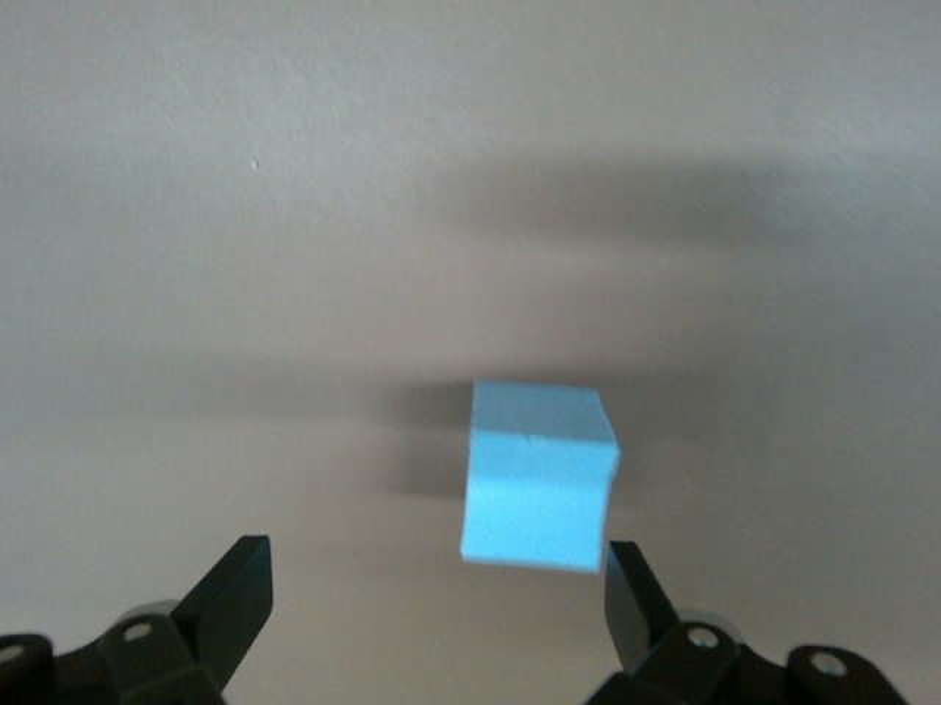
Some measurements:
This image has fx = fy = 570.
How wide is the blue block, so I know how far to open the claw (cm)? Roughly is fine. 6 cm.
how long the blue block in real life
Use cm. Roughly is fine. 8 cm.
what is distance of the blue block to the camera
Use cm. Roughly is fine. 22 cm.
